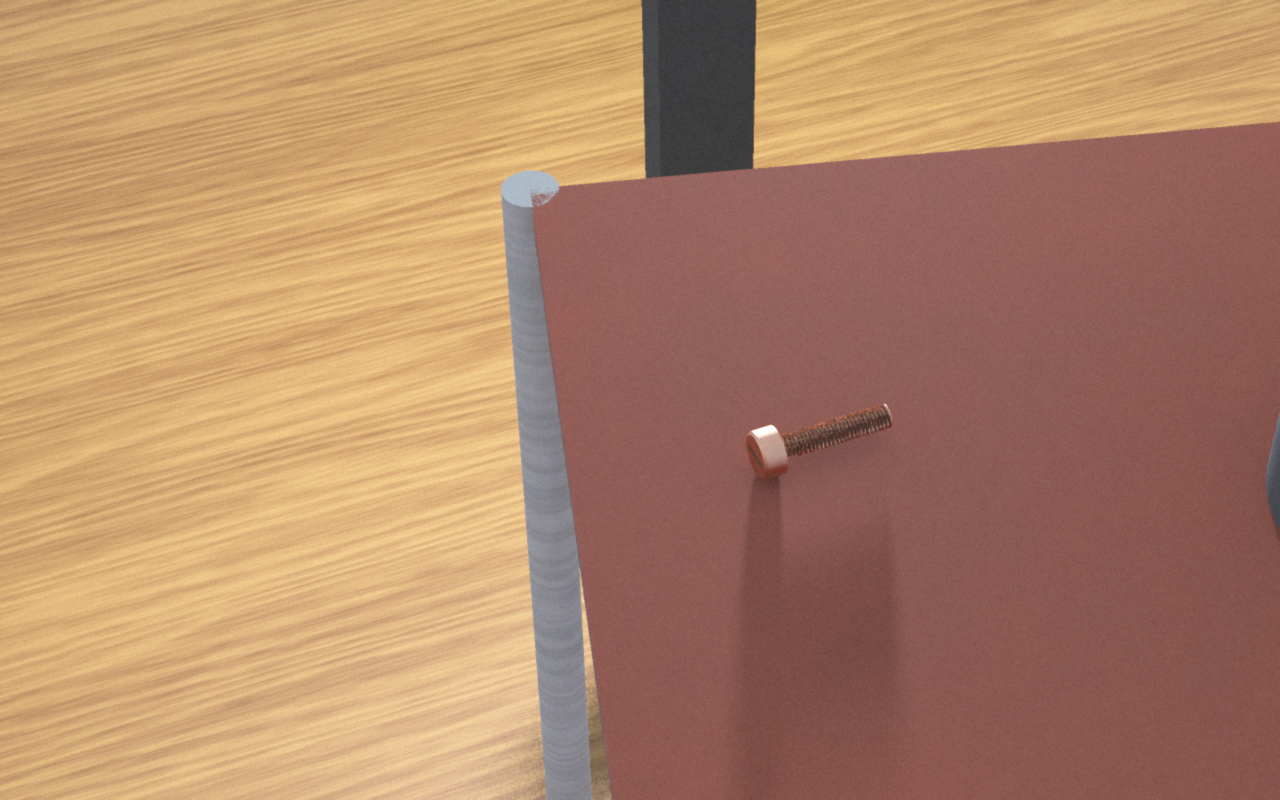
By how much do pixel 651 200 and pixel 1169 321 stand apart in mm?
112

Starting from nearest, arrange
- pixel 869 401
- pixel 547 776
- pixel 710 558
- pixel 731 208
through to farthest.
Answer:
pixel 710 558
pixel 869 401
pixel 731 208
pixel 547 776

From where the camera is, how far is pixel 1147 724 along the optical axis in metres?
0.402

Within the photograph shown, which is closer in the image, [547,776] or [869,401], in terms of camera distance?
[869,401]

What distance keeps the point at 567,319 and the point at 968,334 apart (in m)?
0.081

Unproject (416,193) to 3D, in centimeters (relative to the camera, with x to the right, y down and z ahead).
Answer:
(-25.8, -23.9, 272.9)

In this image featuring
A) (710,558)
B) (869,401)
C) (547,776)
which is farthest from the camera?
(547,776)

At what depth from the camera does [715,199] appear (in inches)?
19.96

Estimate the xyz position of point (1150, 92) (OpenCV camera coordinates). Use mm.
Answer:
(614, -370, 2844)

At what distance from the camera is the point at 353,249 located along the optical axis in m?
2.658

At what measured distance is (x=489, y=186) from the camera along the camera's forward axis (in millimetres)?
2736

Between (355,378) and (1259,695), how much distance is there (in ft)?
7.017

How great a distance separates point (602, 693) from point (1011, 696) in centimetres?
7.1

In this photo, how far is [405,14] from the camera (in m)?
2.992

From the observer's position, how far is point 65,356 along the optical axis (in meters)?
2.538

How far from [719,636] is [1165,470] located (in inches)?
3.70

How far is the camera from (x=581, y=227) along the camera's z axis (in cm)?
50.1

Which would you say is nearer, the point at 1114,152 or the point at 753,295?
the point at 753,295

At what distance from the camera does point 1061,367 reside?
18.38 inches

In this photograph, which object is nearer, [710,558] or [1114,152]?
[710,558]

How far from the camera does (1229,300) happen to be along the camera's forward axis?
48.0cm

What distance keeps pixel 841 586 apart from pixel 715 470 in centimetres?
3.7

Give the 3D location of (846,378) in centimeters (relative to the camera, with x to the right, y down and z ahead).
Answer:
(4.1, -0.4, 46.6)
